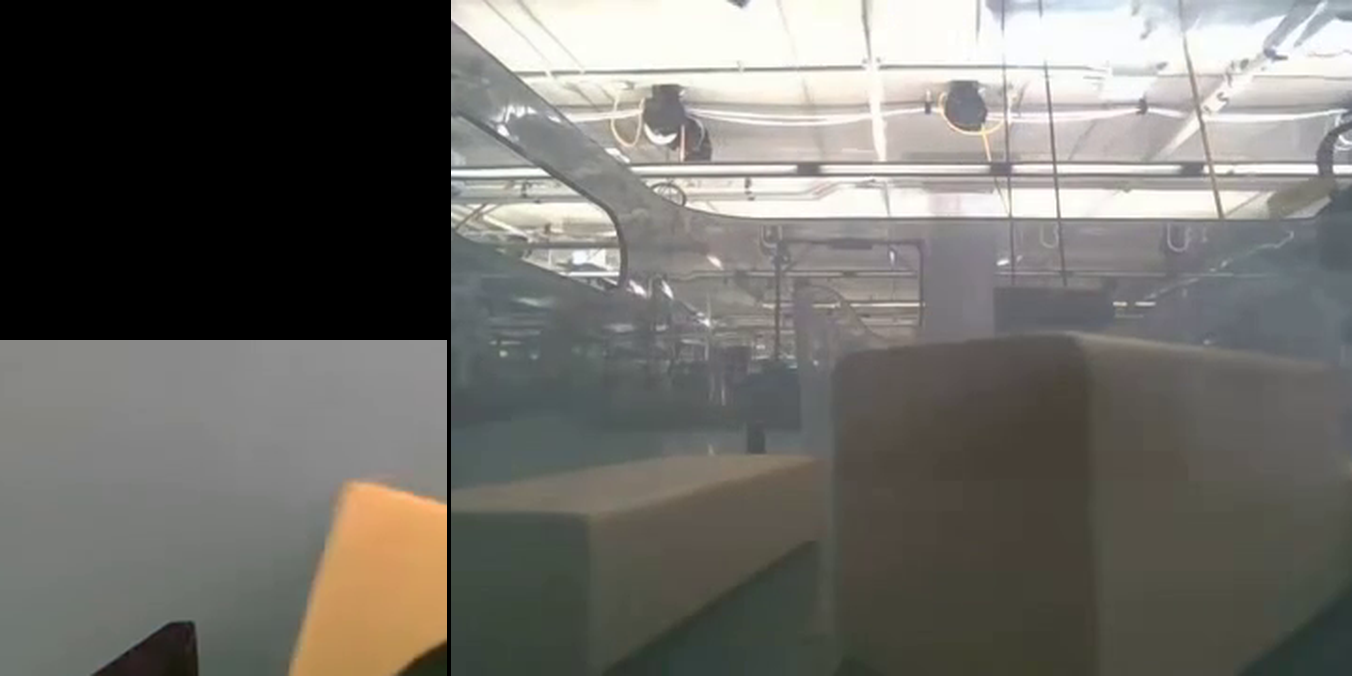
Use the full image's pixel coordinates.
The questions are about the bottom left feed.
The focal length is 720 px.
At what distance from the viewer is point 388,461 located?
11.0 centimetres

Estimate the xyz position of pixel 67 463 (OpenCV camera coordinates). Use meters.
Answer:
(-0.025, -0.007, 0.118)

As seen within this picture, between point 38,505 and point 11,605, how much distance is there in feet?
0.054

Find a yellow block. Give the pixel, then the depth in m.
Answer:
[417,599], 0.079 m

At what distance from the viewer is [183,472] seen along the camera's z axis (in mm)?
115

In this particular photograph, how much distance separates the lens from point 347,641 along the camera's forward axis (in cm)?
8.1

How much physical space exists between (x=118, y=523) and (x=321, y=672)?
47mm

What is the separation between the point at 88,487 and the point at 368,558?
54 millimetres

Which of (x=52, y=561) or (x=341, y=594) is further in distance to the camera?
(x=52, y=561)

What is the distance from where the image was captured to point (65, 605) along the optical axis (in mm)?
116

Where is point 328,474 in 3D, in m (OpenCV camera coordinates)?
(0.016, -0.005, 0.111)

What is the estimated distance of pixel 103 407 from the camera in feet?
0.387

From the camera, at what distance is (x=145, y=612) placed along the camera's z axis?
4.48 inches

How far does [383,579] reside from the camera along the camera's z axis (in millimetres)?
80

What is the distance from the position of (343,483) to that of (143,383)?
0.036m

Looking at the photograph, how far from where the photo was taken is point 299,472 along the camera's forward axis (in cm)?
11.2
